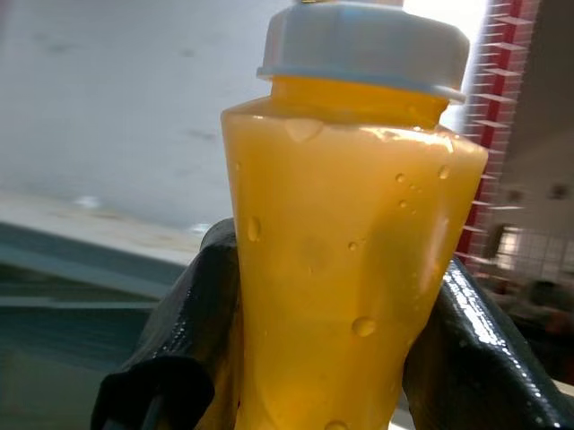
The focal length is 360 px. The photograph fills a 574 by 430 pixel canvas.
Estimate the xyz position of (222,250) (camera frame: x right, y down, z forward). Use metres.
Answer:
(-0.012, 0.007, 0.068)

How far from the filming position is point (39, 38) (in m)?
0.83

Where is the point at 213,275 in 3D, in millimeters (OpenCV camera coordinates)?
(-13, 11, 64)

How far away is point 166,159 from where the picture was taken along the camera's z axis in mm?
853

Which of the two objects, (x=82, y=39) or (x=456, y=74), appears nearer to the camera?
(x=456, y=74)

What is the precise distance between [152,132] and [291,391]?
0.87 meters

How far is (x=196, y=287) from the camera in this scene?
2.43 inches

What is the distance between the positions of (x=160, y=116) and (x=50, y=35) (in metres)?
0.31

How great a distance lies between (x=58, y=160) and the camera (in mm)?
838

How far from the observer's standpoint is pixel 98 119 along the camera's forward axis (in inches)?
33.16

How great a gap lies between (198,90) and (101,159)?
0.28 m

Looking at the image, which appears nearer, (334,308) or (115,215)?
(334,308)

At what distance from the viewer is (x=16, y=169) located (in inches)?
32.71

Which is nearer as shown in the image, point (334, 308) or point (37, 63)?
point (334, 308)

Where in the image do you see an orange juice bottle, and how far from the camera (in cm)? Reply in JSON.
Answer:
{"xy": [345, 243], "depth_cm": 5.7}

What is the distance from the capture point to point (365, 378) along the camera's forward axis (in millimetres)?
65

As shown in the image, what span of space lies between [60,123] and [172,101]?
0.26m

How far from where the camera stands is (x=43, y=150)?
32.90 inches
